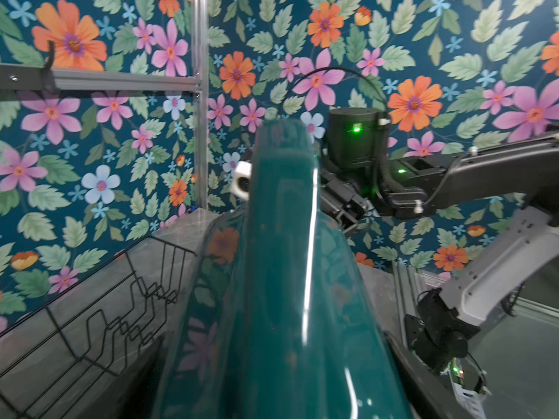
Q1. What's the camera depth reading for point (549, 328)?
a. 175.6 cm b. 104.1 cm c. 296.2 cm d. 61.7 cm
A1. d.

Q2. How much more distant than point (51, 391) is point (494, 211)?
a. 12.3 cm b. 27.0 cm
A2. b.

Q3. is point (20, 250) closer than 100 cm to the camera
a. No b. Yes
A3. b.

Q4. Of point (445, 21) and point (499, 279), which is a longer way from the camera?
a. point (445, 21) b. point (499, 279)
A4. a.

